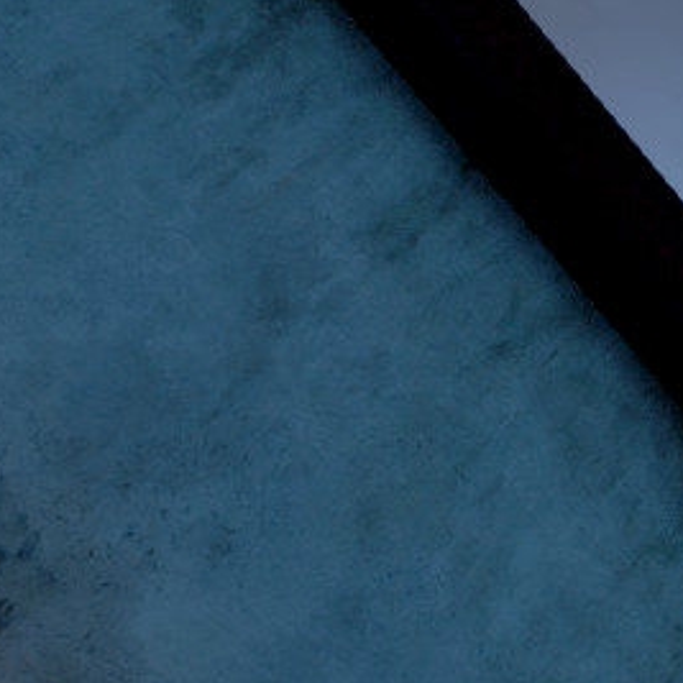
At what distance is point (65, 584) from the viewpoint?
133 centimetres

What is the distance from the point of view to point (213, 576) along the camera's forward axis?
1.39 meters

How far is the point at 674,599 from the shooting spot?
1615 mm

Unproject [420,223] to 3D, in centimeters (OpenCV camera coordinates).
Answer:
(15, -23, 154)

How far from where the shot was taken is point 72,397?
1354 mm

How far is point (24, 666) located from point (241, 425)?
0.47 metres

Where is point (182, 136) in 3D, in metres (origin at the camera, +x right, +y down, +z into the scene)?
(-0.28, -0.37, 1.44)

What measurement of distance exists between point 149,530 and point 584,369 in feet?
2.82

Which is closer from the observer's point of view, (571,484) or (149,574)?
(149,574)

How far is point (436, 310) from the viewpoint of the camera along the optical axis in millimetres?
1537

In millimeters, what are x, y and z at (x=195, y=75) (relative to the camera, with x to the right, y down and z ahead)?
(-262, -487, 1453)

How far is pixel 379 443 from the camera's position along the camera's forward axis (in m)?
1.48

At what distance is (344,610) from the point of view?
144cm

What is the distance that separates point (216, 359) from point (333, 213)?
13.5 inches

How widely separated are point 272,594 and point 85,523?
0.33 meters

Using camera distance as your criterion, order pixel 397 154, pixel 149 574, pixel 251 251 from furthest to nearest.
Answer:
pixel 397 154 → pixel 251 251 → pixel 149 574

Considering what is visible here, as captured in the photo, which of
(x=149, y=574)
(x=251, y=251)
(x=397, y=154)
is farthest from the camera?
(x=397, y=154)

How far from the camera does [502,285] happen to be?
1.58m

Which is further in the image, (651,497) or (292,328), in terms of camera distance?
(651,497)

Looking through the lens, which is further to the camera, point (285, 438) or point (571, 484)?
point (571, 484)

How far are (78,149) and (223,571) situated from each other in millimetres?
747

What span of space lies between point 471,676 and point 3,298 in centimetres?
102

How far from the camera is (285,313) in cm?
146
